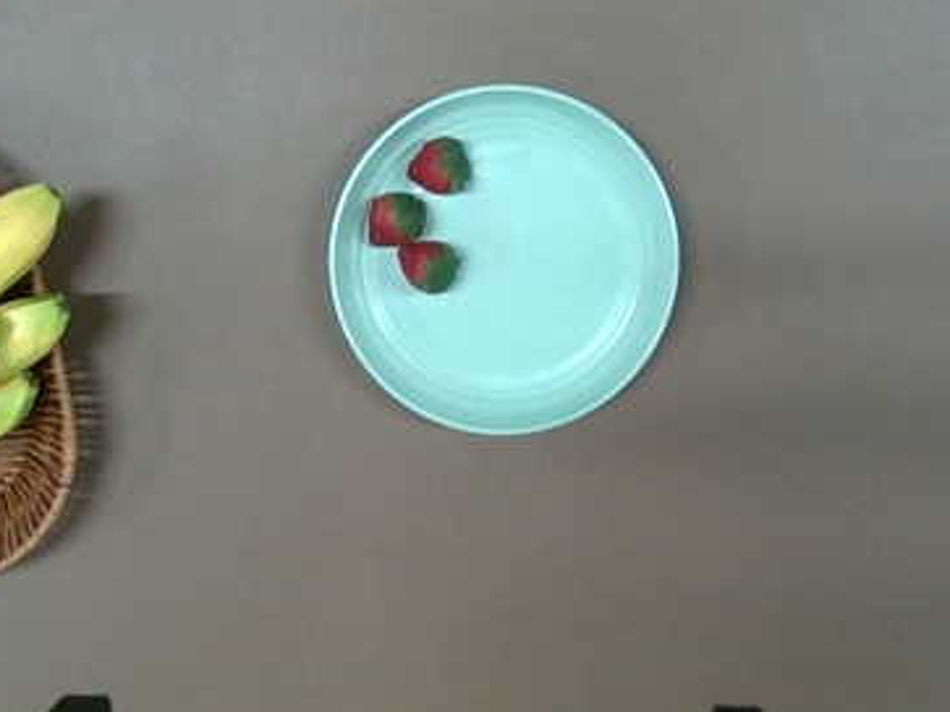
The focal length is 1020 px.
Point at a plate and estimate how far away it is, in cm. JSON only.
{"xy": [550, 304], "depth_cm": 60.1}
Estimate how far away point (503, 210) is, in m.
0.591
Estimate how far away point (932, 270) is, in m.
0.602
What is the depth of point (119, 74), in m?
0.577
